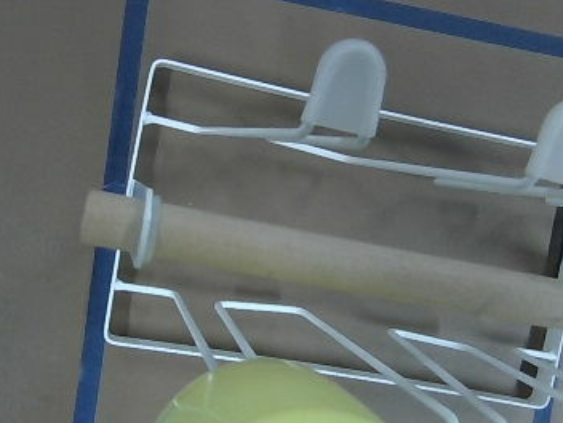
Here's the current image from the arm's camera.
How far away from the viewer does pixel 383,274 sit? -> About 19.3 cm
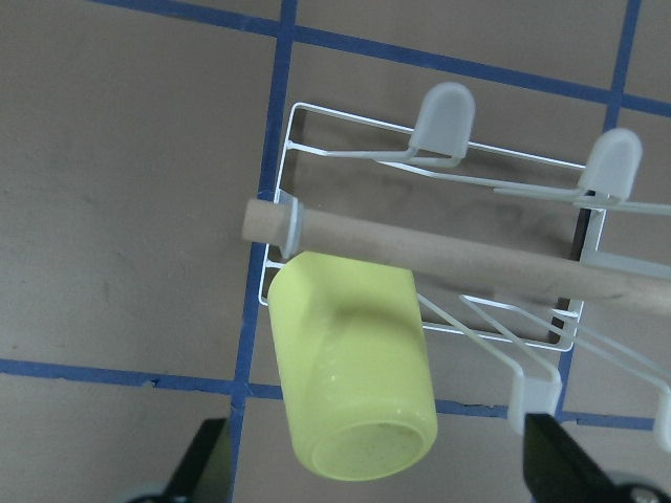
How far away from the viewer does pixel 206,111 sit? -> About 31.0 cm
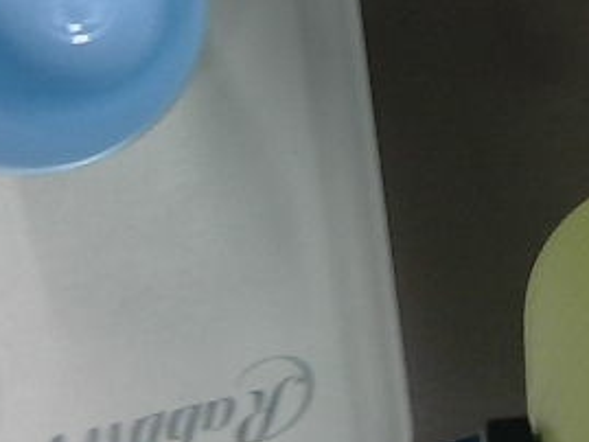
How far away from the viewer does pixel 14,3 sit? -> About 30.4 cm
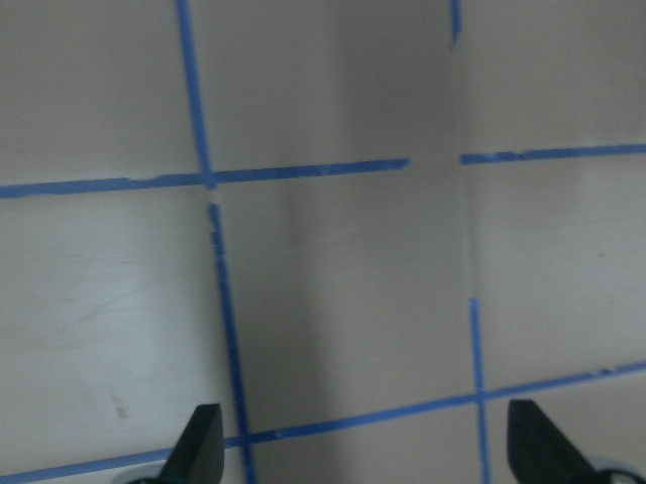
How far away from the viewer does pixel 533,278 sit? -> About 48.3 cm
